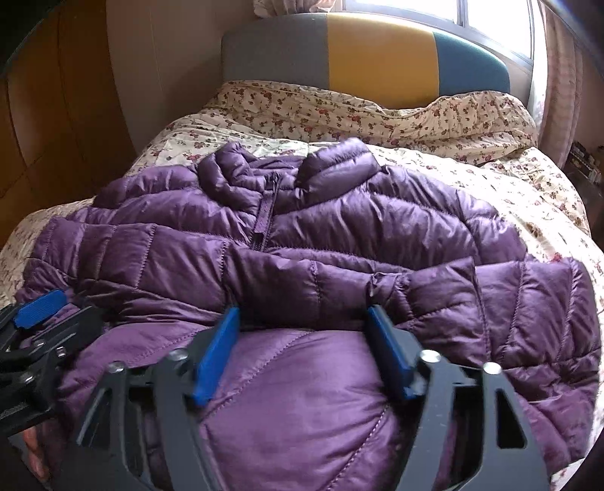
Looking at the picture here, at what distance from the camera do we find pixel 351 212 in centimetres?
16.2

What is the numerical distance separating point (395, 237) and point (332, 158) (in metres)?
0.100

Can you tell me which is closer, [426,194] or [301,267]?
[301,267]

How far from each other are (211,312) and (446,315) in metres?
0.136

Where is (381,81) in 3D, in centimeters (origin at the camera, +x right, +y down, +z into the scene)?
(26.0, -55.4, 56.5)

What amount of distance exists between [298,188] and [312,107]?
60.0 cm

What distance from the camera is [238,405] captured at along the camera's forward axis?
0.246 ft

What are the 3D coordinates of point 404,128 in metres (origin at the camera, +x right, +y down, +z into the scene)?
(0.319, -0.384, 0.590)

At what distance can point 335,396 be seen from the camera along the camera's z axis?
7.7 cm

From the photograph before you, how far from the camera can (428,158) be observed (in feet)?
1.408

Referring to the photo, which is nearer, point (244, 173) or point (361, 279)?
point (361, 279)

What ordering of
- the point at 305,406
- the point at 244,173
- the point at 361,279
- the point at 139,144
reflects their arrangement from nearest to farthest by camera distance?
the point at 305,406 < the point at 361,279 < the point at 244,173 < the point at 139,144

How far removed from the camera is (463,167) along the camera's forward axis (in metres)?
0.407

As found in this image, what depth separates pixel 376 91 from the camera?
0.588 m

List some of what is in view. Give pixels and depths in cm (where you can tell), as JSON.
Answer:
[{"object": "striped headboard", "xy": [377, 56]}, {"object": "purple puffer jacket", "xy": [339, 234], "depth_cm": 15.8}, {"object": "floral bed", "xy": [509, 177]}]

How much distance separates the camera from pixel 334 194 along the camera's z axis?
18.0cm

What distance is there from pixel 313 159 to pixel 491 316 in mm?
187

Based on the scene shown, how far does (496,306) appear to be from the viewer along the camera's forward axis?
0.096 meters
